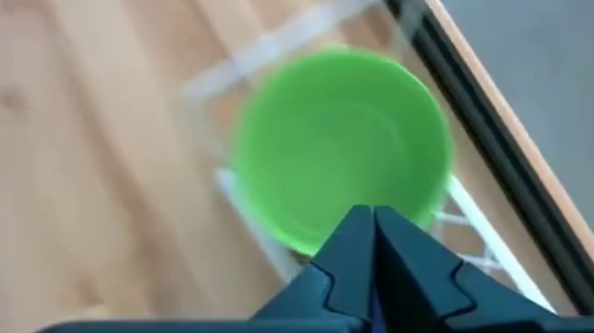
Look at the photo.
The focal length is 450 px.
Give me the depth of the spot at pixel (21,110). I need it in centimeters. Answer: The depth is 32.1 centimeters.
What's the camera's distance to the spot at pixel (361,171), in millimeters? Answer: Estimated at 286 millimeters.
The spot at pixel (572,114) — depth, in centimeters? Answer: Approximately 122.1 centimeters.
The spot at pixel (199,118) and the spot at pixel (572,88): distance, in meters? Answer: That's roughly 1.293 meters.
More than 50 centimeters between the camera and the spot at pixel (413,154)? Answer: No.
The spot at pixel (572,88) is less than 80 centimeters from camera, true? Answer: No.
